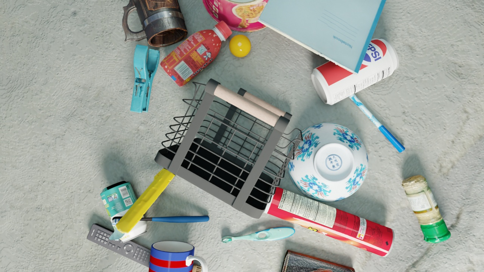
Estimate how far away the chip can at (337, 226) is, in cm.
59.9
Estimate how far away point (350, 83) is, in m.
0.565
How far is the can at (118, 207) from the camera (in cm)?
62.7
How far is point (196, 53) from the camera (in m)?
0.598
